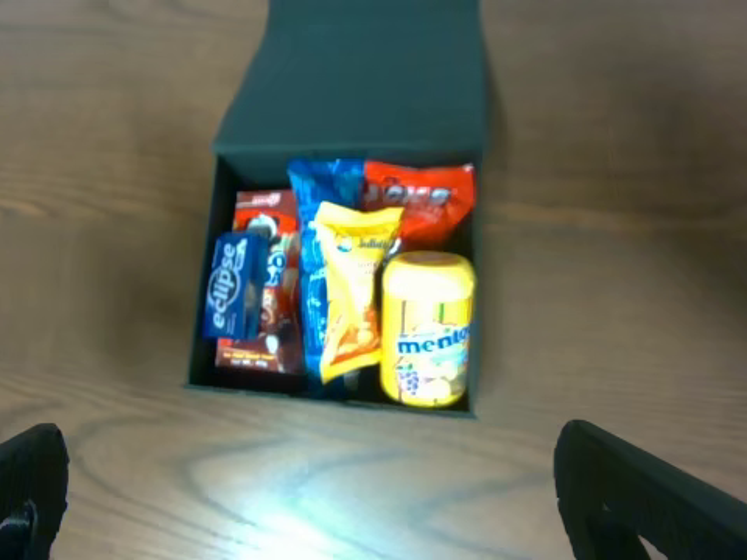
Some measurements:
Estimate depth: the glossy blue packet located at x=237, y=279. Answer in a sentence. From where the picture was taken, the glossy blue packet located at x=237, y=279 is about 35.9 cm away.
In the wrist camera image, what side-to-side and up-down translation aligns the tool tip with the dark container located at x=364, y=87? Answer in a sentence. To aim the arm at the dark container located at x=364, y=87, jog it 4.7 cm to the right and 4.2 cm up.
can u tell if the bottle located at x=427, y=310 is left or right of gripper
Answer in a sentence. Relative to the gripper, the bottle located at x=427, y=310 is on the right.
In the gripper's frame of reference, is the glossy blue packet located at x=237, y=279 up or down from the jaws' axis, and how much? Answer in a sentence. The TCP, moving up or down in the tool frame to center on the glossy blue packet located at x=237, y=279, needs to go 7.9 cm down.
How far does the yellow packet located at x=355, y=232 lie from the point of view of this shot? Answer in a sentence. The z-distance from the camera to the yellow packet located at x=355, y=232 is 33.0 cm.
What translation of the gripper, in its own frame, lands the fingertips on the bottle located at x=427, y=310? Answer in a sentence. Using the gripper's own axes, the move from the fingertips to the bottle located at x=427, y=310 is 7.6 cm to the right, 7.9 cm down and 20.9 cm forward.
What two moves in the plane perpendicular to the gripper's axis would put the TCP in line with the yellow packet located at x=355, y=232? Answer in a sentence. The alignment correction needed for the yellow packet located at x=355, y=232 in the gripper's own frame is 3.2 cm to the right and 3.9 cm down.
